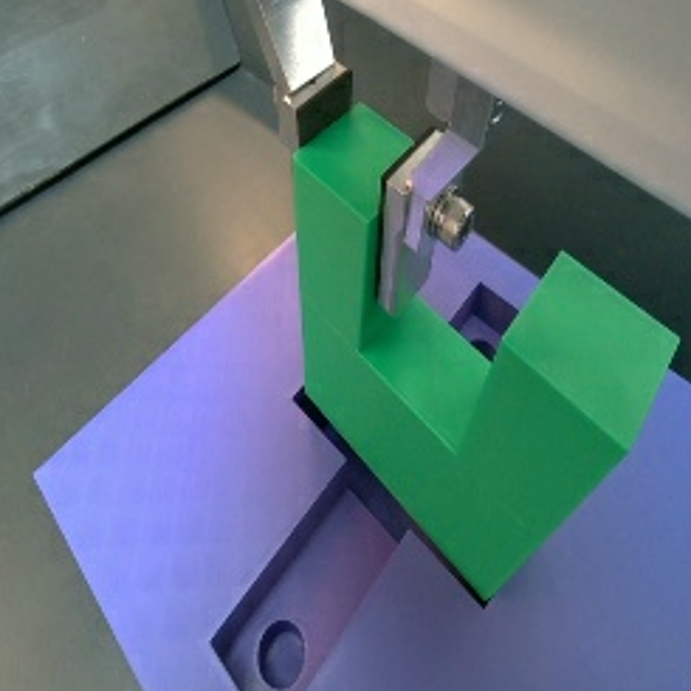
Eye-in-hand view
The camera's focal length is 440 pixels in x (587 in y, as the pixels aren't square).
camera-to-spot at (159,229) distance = 34.2 centimetres
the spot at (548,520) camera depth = 12.1 centimetres
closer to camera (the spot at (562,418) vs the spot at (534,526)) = the spot at (562,418)
